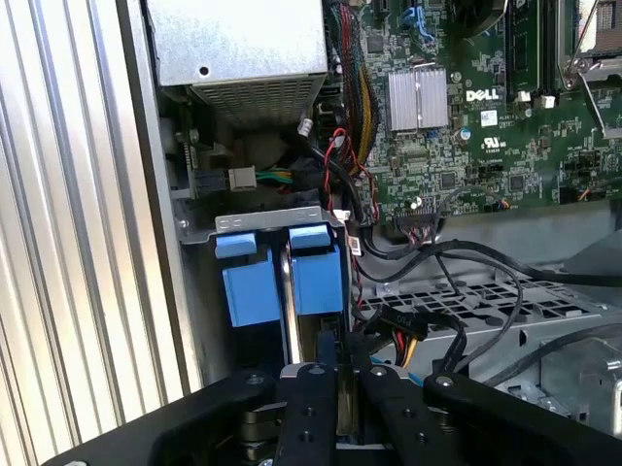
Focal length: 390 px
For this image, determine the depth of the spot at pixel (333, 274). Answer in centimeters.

16.9 cm

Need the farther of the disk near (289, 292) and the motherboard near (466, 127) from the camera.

the motherboard

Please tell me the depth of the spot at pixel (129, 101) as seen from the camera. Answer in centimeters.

30.1 cm

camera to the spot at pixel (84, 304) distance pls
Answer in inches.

12.7 in

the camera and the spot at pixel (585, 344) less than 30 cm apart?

yes

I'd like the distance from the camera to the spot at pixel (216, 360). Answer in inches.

8.2 in

